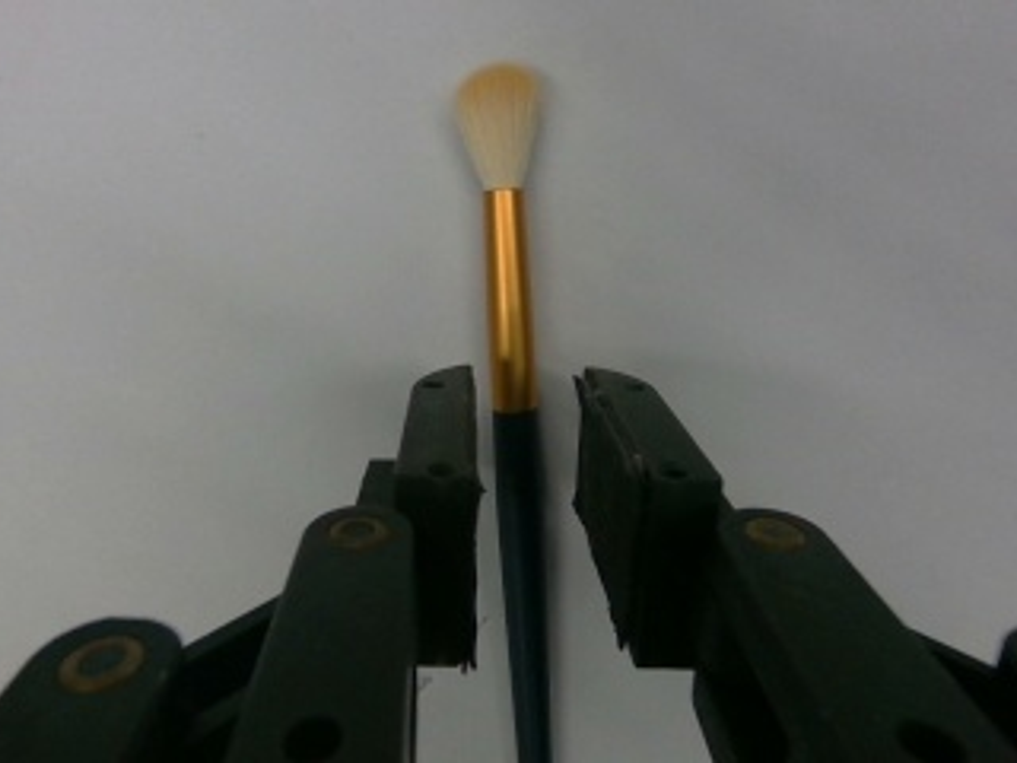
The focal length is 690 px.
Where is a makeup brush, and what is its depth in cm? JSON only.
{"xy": [497, 96], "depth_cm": 10.3}
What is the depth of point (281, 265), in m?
0.116
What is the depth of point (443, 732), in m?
0.134
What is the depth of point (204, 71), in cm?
10.9
